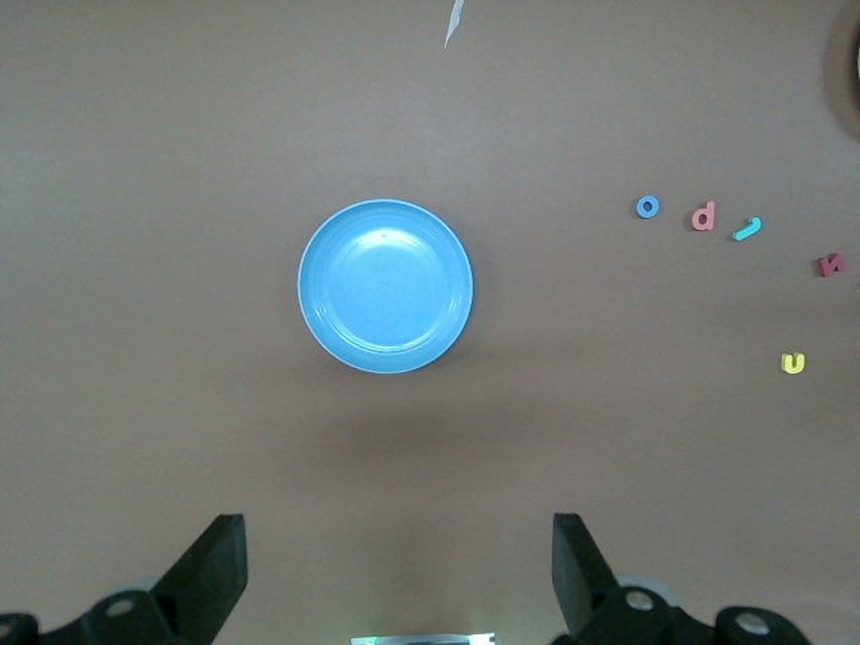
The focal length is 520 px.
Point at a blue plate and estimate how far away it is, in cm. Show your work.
Location: (386, 285)
Endpoints: (297, 286), (473, 286)
Size in the image = 473 - 297 = 176 px
Physical size ≈ 19.8 cm
Distance = focal length * physical size / size in the image = 520 * 19.8 / 176 = 58.5 cm
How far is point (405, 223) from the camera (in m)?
0.587
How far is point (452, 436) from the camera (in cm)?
64.1
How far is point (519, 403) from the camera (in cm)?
63.5
